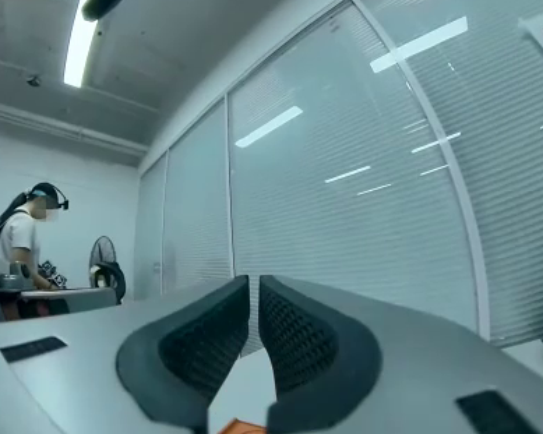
Question: From where this photo was taken, how far away is the spot at (x=387, y=30) in metres? Return JSON.
Answer: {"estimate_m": 0.70}

Question: How far back from the lens is the spot at (x=210, y=189) in metres? Return JSON.
Answer: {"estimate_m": 1.54}

Question: I want the one farther from the camera, the spot at (x=170, y=30) or the spot at (x=231, y=90). Return JSON.
Answer: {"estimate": "spot at (x=170, y=30)"}

Question: Work out how far the spot at (x=148, y=21) is from the spot at (x=231, y=90). (Unit: metres) Return JSON.
Answer: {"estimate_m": 1.75}

Question: camera distance: the spot at (x=134, y=176) less than the spot at (x=148, y=21)? Return JSON.
Answer: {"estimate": false}

Question: distance from camera to the spot at (x=137, y=233) in metres? Return JSON.
Answer: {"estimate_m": 2.77}

